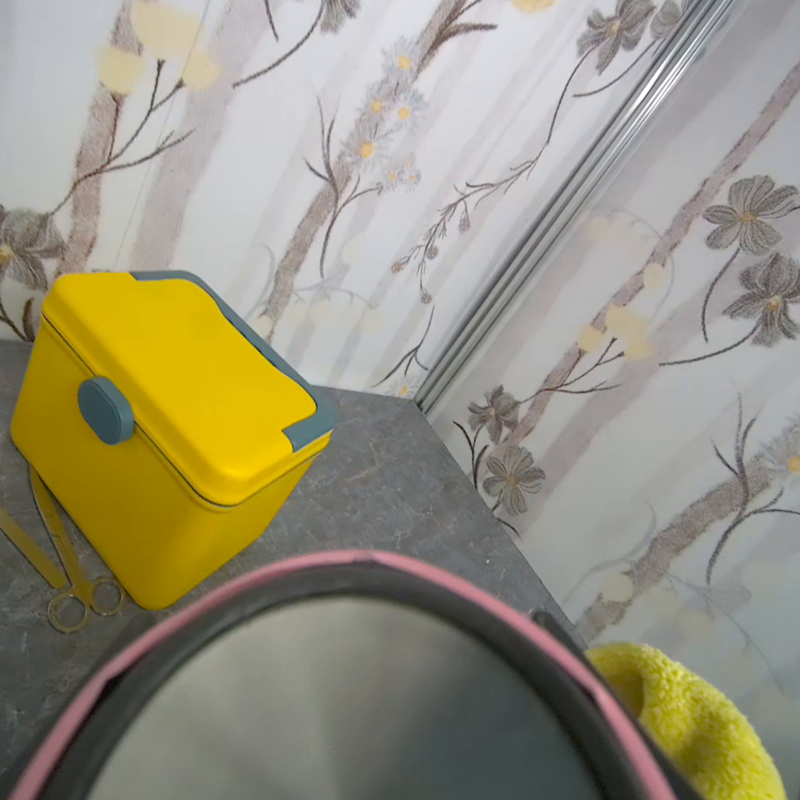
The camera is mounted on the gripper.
For the quickest grab of the lid at <224, 408>, should the gripper parked at the right or left edge of the picture be used? Answer: left
If the image were mistakenly rotated a full 360 degrees, which side of centre would the lid at <224, 408> land on, left or right? Answer: left
